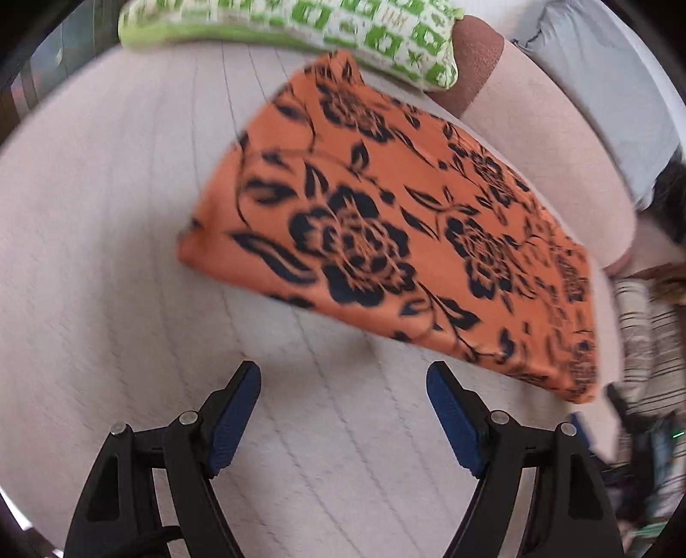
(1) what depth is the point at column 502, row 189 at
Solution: 0.237 m
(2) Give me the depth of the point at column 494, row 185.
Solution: 0.234 m
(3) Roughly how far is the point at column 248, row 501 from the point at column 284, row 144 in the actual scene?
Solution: 0.200 m
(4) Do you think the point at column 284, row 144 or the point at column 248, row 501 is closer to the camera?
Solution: The point at column 248, row 501
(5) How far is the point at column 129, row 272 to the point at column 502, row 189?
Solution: 0.341 m
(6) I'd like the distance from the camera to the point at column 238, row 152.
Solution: 0.124 m
